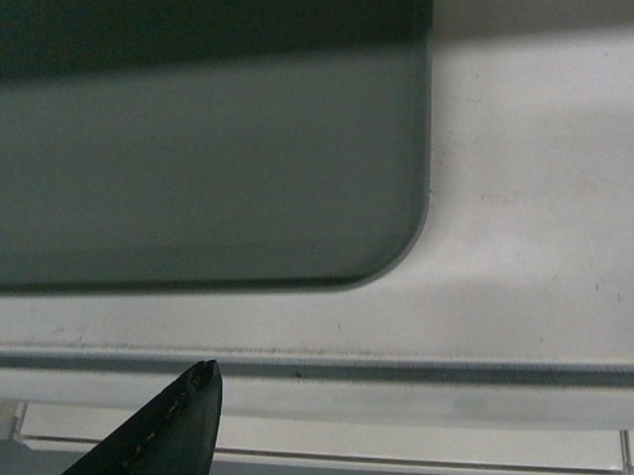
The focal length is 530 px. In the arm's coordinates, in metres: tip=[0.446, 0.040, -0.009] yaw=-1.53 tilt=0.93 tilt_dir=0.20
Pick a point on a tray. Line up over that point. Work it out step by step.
Tray: pixel (174, 113)
Where the gripper would land: (459, 414)
Error right in the image ≈ -0.118 m
Error up in the image ≈ 0.126 m
Image right, in the arm's axes = (cos(yaw), sin(yaw)) = (cos(-1.53), sin(-1.53)) = (0.041, -0.999)
Image up, in the arm's axes = (-sin(yaw), cos(yaw)) = (0.999, 0.041)
Move = error right · image right + error up · image up = -0.118 · (0.041, -0.999) + 0.126 · (0.999, 0.041) = (0.121, 0.123) m
New position = tip + move = (0.446, 0.040) + (0.121, 0.123) = (0.567, 0.163) m
Distance to move = √(0.121² + 0.123²) = 0.173 m
Lined up already (within 0.02 m)? 0.173 ≥ 0.02, so no
